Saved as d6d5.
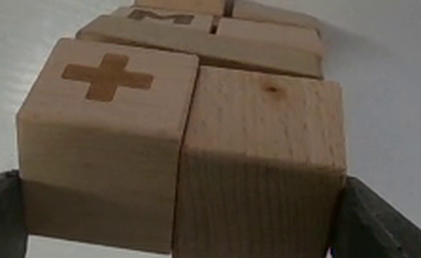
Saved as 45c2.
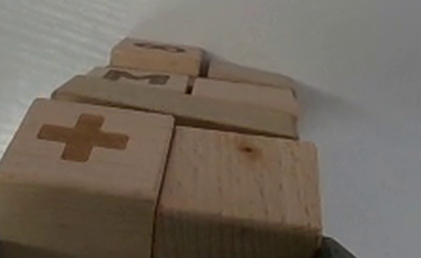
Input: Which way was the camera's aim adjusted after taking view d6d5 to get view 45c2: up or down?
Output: Up.
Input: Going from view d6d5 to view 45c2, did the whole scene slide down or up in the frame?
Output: Down.
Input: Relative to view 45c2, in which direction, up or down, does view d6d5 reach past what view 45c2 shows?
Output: Down.
